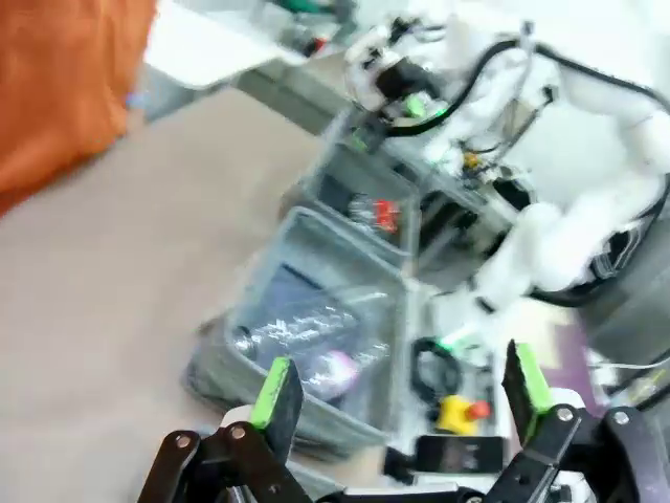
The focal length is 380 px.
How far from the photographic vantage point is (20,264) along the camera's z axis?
1.111 ft

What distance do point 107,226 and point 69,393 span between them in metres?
0.24

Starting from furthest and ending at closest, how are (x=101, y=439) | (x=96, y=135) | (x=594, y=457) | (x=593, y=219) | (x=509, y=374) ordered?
(x=593, y=219), (x=96, y=135), (x=101, y=439), (x=509, y=374), (x=594, y=457)

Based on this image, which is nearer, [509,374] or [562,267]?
[509,374]

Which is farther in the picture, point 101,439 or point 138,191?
point 138,191

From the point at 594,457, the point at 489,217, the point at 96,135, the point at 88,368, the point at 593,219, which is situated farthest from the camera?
the point at 489,217

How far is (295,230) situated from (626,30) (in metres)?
3.37

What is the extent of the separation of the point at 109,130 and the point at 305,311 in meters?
0.42

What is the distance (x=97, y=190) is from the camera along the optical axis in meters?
0.47

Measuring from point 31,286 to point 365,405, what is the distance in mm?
435

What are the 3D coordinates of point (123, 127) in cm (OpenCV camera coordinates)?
(-36.7, -22.5, 56.0)

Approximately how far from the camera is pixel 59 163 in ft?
1.37

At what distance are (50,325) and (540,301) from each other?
4.198 feet

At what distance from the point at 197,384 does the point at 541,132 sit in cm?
326.0

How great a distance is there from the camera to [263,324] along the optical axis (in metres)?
0.48

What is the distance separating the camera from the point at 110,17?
353 millimetres

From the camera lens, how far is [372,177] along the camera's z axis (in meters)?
0.85

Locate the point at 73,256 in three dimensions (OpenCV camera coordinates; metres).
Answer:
(-0.323, -0.001, 0.392)

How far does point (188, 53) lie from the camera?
3.056ft

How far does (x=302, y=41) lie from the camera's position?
170.8cm

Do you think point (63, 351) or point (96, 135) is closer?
point (63, 351)

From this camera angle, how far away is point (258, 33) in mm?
1688

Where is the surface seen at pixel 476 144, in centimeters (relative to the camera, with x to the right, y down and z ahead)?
(80.0, -63.8, 197.8)
